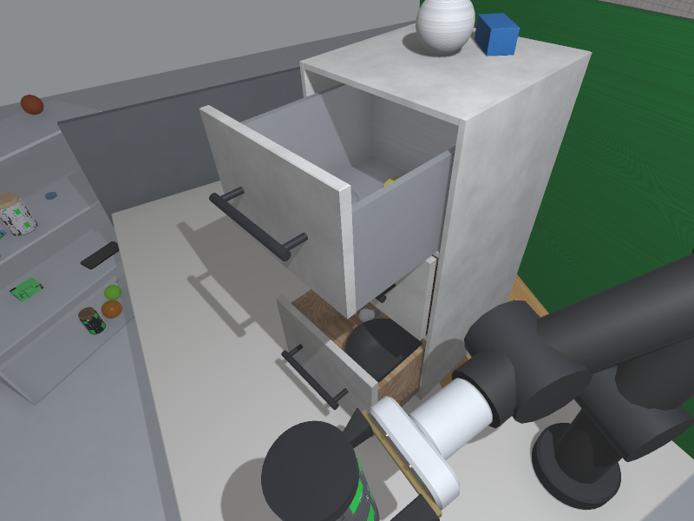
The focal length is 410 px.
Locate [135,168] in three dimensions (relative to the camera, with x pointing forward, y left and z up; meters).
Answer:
(1.110, 0.567, 0.248)

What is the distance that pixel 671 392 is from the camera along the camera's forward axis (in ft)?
1.376

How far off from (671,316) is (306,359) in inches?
20.27

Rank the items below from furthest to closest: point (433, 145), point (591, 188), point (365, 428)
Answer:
point (591, 188), point (433, 145), point (365, 428)

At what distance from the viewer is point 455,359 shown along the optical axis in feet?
2.401

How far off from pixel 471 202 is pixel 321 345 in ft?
1.007

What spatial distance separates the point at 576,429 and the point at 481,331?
0.236 metres

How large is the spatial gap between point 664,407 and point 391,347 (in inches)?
16.58

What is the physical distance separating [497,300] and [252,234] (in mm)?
495

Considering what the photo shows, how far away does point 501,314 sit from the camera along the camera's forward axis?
1.404ft

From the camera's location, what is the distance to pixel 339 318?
82.8cm

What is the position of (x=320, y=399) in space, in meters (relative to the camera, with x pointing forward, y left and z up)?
(0.718, 0.046, -0.242)

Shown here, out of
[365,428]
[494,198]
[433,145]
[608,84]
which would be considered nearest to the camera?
[365,428]

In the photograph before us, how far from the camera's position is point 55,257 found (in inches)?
85.74

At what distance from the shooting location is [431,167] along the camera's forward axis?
1.272 ft

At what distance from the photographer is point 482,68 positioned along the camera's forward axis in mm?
460

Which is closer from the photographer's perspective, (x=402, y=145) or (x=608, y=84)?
(x=402, y=145)

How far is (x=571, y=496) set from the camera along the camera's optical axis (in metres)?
0.565

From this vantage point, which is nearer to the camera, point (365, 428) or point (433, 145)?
point (365, 428)

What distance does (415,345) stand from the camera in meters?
0.749

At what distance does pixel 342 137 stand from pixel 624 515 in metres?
0.657

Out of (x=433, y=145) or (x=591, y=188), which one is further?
(x=591, y=188)

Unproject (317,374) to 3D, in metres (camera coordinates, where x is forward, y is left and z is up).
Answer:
(0.710, 0.050, -0.196)
